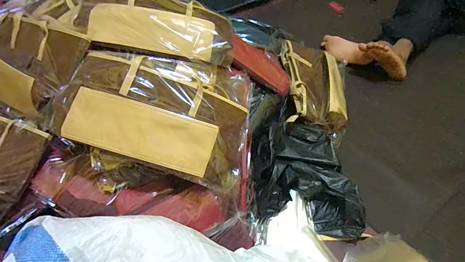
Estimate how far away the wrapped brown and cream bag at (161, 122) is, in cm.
60.8
